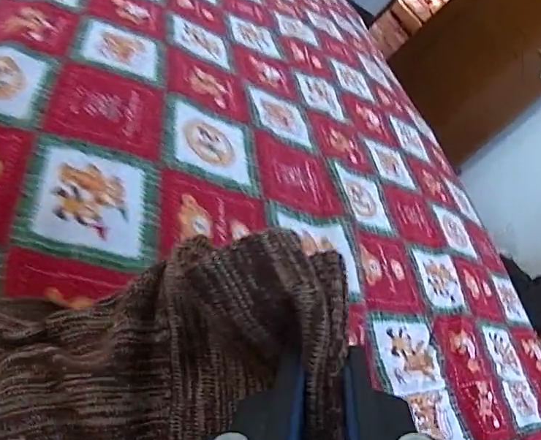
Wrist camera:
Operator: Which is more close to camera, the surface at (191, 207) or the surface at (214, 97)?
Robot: the surface at (191, 207)
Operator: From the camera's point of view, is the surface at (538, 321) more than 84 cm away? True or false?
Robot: true
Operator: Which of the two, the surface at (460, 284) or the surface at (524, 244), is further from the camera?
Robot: the surface at (524, 244)
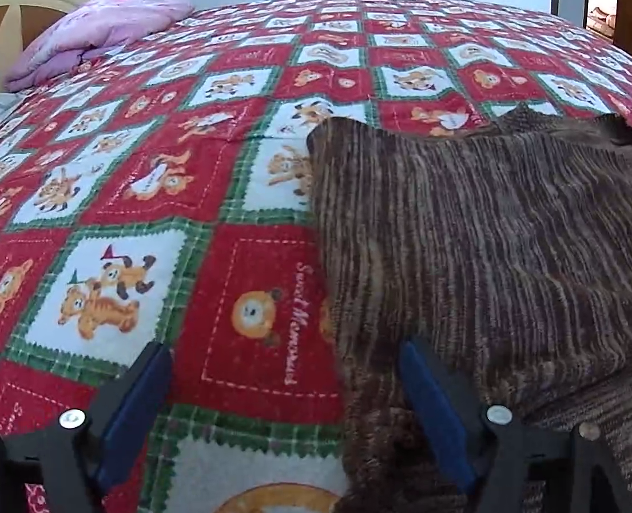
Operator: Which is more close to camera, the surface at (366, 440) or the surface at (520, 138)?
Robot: the surface at (366, 440)
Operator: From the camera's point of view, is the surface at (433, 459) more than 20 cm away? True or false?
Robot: false
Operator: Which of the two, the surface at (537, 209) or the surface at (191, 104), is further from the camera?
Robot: the surface at (191, 104)
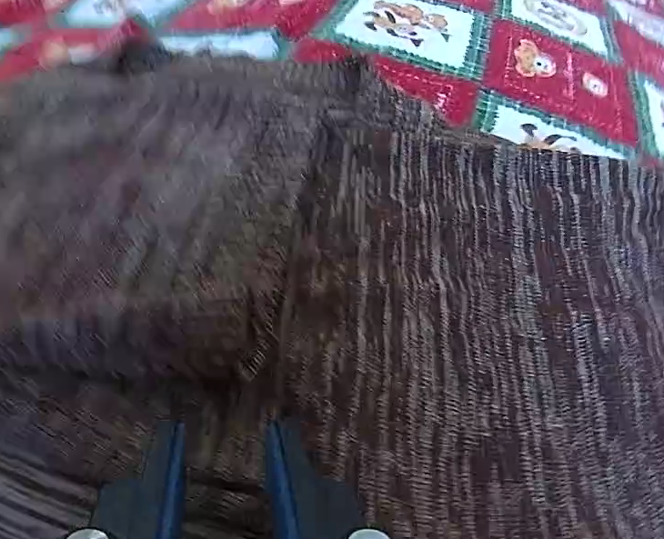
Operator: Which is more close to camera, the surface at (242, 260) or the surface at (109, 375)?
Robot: the surface at (109, 375)
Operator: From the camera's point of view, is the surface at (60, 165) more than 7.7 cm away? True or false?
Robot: true
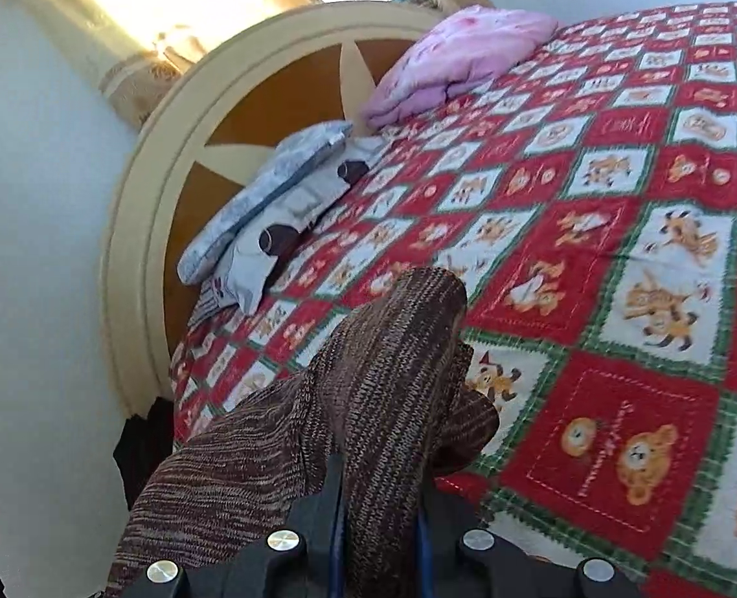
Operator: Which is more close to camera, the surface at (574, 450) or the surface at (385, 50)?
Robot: the surface at (574, 450)
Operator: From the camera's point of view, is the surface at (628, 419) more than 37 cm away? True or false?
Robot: false
